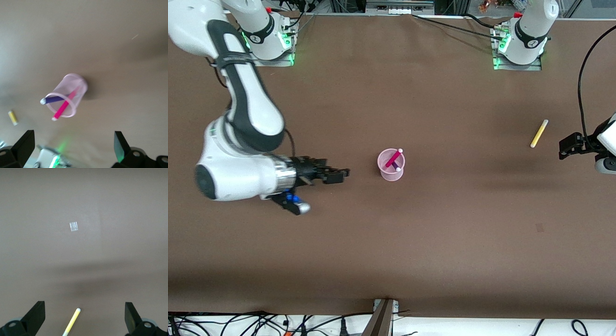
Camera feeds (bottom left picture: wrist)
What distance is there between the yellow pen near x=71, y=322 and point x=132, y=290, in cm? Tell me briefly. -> Roughly 25.4 centimetres in a straight line.
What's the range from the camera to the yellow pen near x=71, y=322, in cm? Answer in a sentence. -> That's 49.3 centimetres.
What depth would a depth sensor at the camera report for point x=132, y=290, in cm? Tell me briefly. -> 48.3 centimetres.
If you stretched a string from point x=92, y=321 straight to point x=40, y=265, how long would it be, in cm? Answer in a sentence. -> It's about 28.1 centimetres.
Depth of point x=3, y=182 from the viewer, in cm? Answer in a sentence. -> Point x=3, y=182 sits about 46.3 centimetres away.
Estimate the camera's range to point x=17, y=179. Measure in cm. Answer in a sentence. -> Point x=17, y=179 sits about 46.1 centimetres away.
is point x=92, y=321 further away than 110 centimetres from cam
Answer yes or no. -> no
